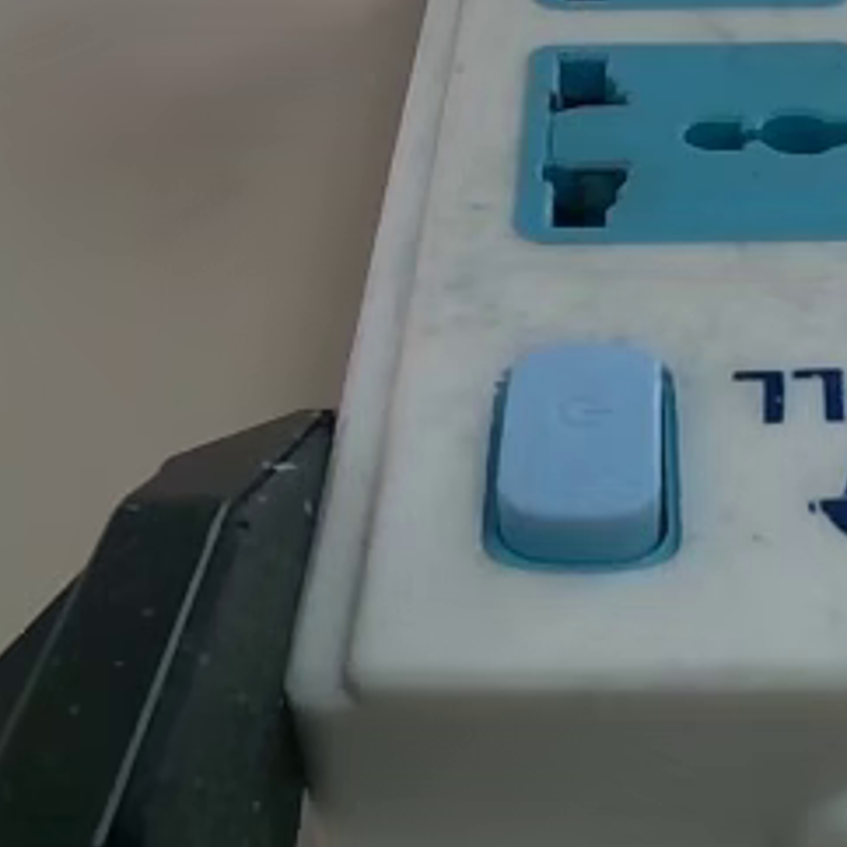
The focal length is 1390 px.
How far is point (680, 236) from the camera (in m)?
0.115
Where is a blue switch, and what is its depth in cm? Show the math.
Position in the image: (579, 449)
Endpoints: (491, 456), (673, 456)
Span in the image = 673 - 491 = 182 px
Actual span ≈ 1.2 cm
Distance = focal length × actual span / span in the image = 1390 × 1.2 / 182 = 9.2 cm
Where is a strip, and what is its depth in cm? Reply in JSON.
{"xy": [722, 390], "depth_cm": 10.1}
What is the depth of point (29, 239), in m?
0.167
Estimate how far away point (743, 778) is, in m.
0.087
